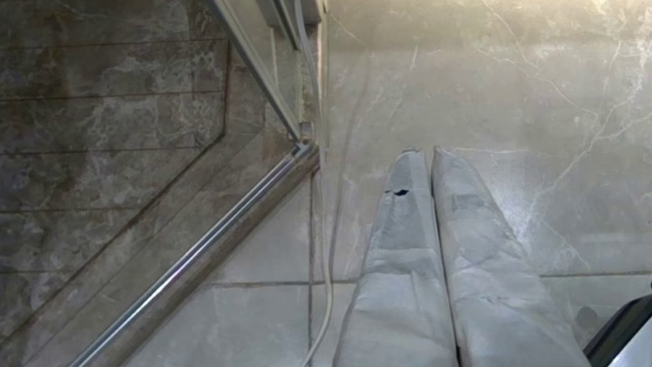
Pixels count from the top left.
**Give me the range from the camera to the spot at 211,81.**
About 74.5 centimetres.

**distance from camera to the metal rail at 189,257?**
Its depth is about 66.1 centimetres.

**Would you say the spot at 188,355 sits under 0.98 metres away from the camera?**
yes

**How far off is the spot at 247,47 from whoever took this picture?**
42.7 centimetres from the camera.

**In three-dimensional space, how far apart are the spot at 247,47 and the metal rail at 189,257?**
Somewhere around 32.3 centimetres.

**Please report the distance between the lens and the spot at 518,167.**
67.1 centimetres, roughly.

